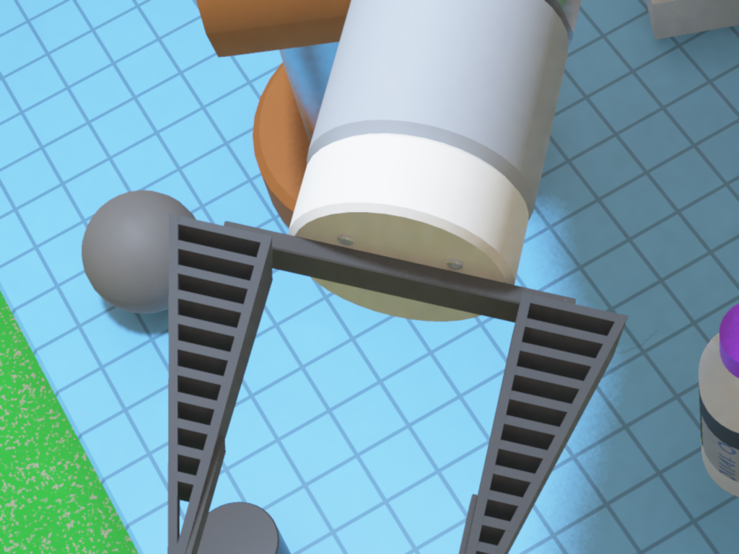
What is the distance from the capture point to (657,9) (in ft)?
3.009

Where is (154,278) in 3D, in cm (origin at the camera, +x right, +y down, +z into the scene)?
(-9.6, 0.0, 86.5)

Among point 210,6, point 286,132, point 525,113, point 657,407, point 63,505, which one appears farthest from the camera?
point 63,505

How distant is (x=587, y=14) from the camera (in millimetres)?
953

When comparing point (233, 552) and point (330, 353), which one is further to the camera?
point (330, 353)

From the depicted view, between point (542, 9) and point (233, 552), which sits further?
point (233, 552)

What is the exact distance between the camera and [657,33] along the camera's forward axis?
0.933 metres

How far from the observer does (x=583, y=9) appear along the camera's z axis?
3.133 ft

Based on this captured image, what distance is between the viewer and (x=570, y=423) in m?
0.565

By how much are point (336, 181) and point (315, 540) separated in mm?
291

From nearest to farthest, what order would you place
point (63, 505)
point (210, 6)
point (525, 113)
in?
point (525, 113)
point (210, 6)
point (63, 505)

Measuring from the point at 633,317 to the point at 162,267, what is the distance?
0.212 meters

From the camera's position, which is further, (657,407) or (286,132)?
(286,132)

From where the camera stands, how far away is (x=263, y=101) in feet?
2.999

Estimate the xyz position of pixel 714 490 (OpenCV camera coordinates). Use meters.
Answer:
(0.145, 0.090, 0.814)

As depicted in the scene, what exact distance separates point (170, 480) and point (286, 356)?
1.073 feet

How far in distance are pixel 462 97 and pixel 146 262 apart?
30.8 centimetres

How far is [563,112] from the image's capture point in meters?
0.925

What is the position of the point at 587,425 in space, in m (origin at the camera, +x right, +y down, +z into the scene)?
(0.095, 0.064, 0.839)

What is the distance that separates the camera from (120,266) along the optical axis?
2.831 feet

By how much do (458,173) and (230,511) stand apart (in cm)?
27.1

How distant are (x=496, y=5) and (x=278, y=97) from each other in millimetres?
323

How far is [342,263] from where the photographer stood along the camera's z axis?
59.1cm
